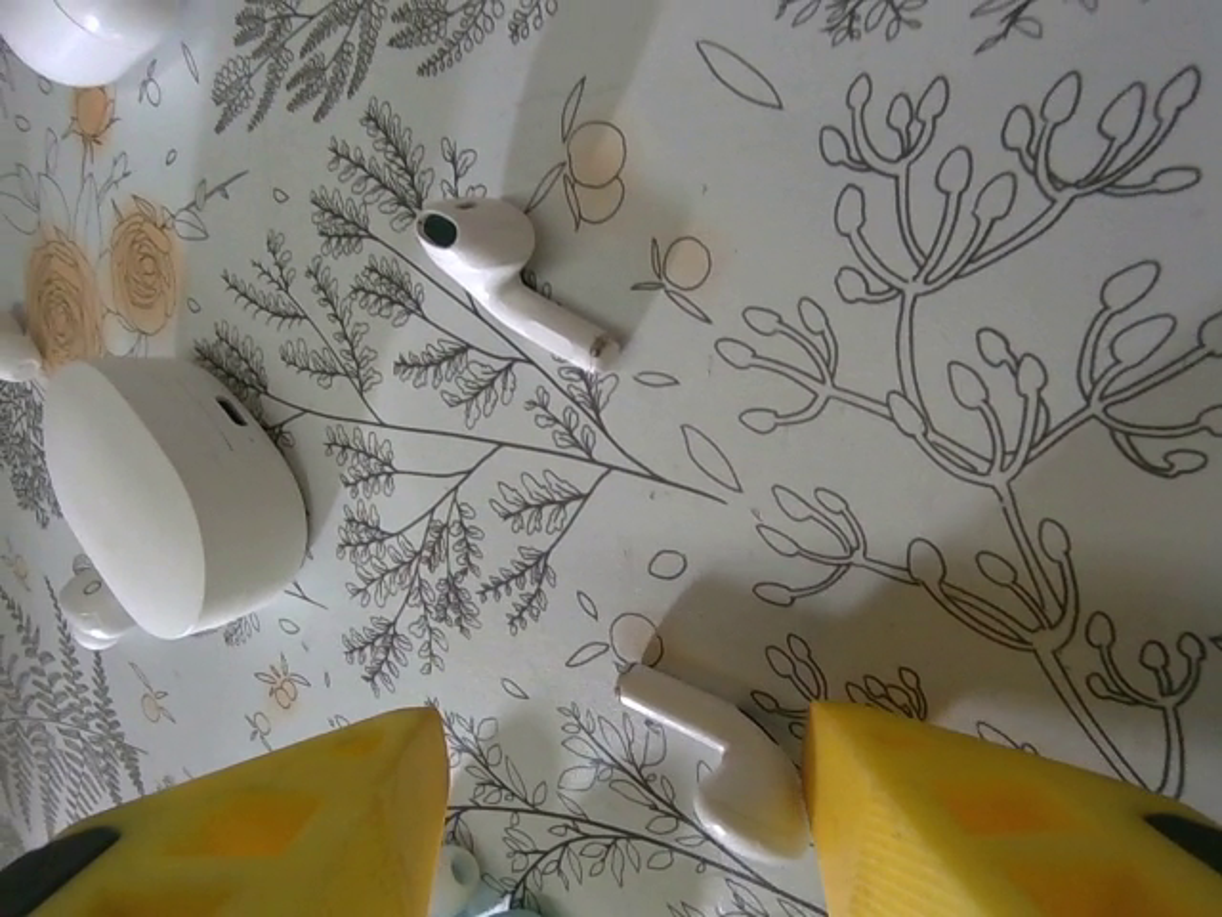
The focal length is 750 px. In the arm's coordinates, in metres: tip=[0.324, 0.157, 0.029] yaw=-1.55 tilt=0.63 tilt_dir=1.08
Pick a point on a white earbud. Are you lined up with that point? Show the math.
White earbud: at (722, 768)
Where the gripper would land if lowered vertically: (685, 691)
Gap right in the picture ≈ 0.008 m
Gap up in the picture ≈ -0.008 m
Picture right, in the arm's axes = (cos(yaw), sin(yaw)) = (cos(-1.55), sin(-1.55)) = (0.021, -1.000)
Picture up, in the arm's axes = (-sin(yaw), cos(yaw)) = (1.000, 0.021)
Move = gap right × picture right + gap up × picture up = 0.008 × (0.021, -1.000) + (-0.008) × (1.000, 0.021) = (-0.008, -0.008) m
Target = tip + move = (0.324, 0.157) + (-0.008, -0.008) = (0.316, 0.149) m
Distance to move = √((-0.008)² + (-0.008)²) = 0.011 m
Lined up (within 0.02 m)? 0.011 < 0.02, so yes
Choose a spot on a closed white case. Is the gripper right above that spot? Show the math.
Closed white case: at (172, 497)
Where the gripper would land if lowered vertically: (685, 691)
Gap right in the picture ≈ -0.083 m
Gap up in the picture ≈ 0.026 m
Picture right, in the arm's axes = (cos(yaw), sin(yaw)) = (cos(-1.55), sin(-1.55)) = (0.021, -1.000)
Picture up, in the arm's axes = (-sin(yaw), cos(yaw)) = (1.000, 0.021)
Move = gap right × picture right + gap up × picture up = -0.083 × (0.021, -1.000) + 0.026 × (1.000, 0.021) = (0.024, 0.084) m
Target = tip + move = (0.324, 0.157) + (0.024, 0.084) = (0.348, 0.241) m
Distance to move = √(0.024² + 0.084²) = 0.087 m
Lined up (within 0.02 m)? 0.087 ≥ 0.02, so no
